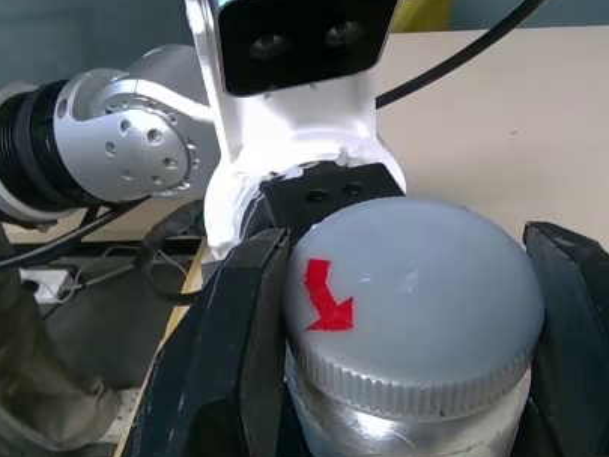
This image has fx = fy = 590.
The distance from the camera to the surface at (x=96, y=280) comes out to 163.1cm.
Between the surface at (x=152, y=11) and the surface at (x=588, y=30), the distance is 93.7cm.
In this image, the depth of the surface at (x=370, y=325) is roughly 10.5cm.
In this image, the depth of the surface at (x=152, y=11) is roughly 127.6cm.
